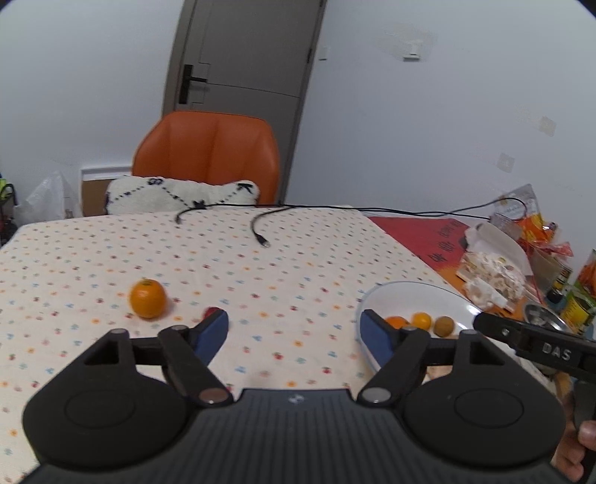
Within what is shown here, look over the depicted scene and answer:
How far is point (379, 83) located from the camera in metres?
1.097

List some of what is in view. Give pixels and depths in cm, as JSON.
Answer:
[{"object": "desk", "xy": [291, 261], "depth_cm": 39.0}]

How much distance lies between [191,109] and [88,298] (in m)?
1.475

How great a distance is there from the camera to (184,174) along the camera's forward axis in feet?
2.727

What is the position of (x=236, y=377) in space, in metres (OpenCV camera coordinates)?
(-0.050, 0.107, 0.210)

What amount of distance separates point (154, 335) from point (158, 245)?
6.57 inches

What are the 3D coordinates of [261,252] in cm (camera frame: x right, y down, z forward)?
(-5.1, 0.5, 39.6)

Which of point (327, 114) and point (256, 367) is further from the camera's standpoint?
point (327, 114)

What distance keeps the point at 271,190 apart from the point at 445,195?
627mm

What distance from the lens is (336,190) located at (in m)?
1.463

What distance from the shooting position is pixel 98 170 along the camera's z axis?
1.258m

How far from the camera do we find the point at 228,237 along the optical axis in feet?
1.363

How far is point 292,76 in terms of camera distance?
153.6cm

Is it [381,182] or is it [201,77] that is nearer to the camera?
[381,182]

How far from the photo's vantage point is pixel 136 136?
4.267 ft

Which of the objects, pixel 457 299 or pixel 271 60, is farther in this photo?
pixel 271 60

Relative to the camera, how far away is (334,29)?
1.292 metres

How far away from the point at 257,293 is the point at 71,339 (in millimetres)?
212
